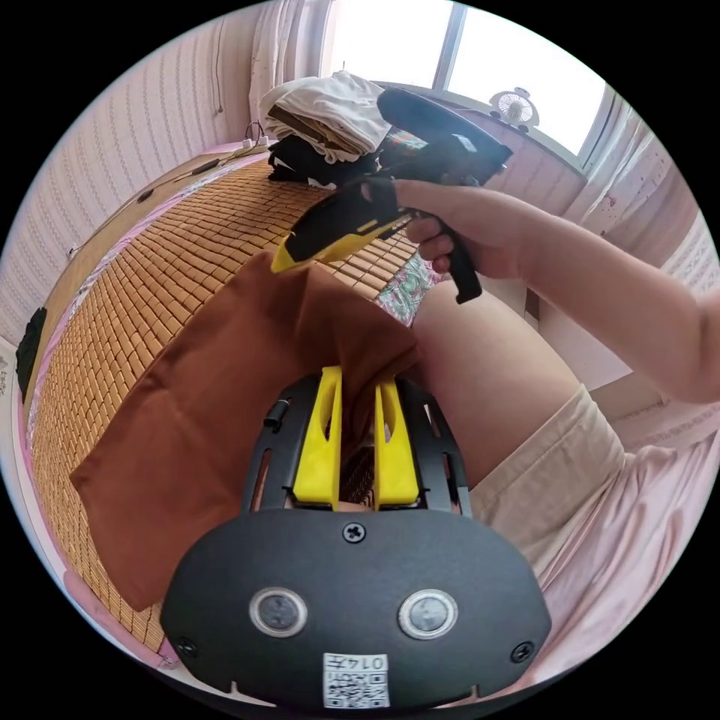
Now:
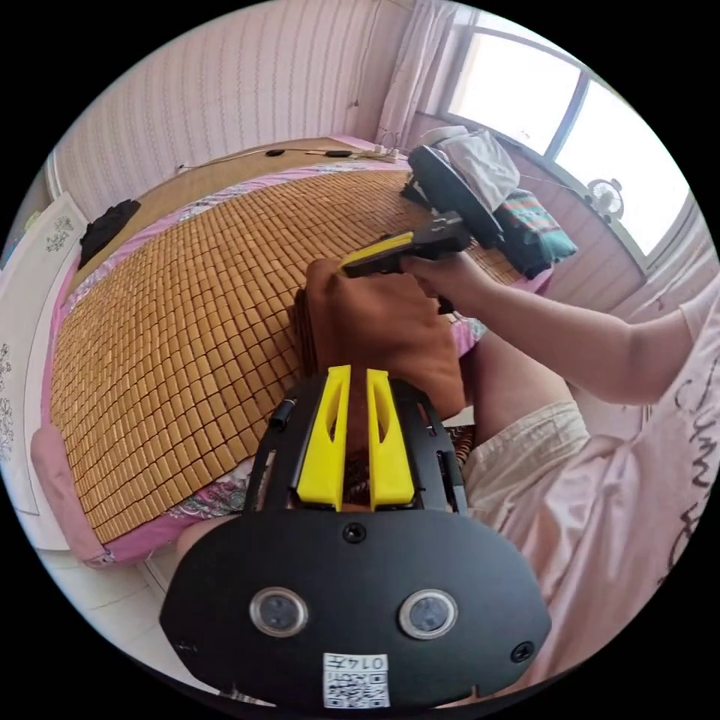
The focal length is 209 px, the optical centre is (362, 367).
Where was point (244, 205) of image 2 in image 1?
[110, 275]
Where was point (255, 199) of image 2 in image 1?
[119, 262]
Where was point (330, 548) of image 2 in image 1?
on the gripper
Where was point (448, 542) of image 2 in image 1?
on the gripper
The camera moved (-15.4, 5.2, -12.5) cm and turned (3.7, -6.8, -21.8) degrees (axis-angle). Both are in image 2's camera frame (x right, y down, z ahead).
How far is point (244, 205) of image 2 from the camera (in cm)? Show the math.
In image 1: (110, 275)
Lens distortion: too large to triangulate
Estimated depth ≈ 53.0 cm
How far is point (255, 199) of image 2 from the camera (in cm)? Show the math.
In image 1: (119, 262)
Lens distortion: too large to triangulate
Estimated depth ≈ 55.0 cm
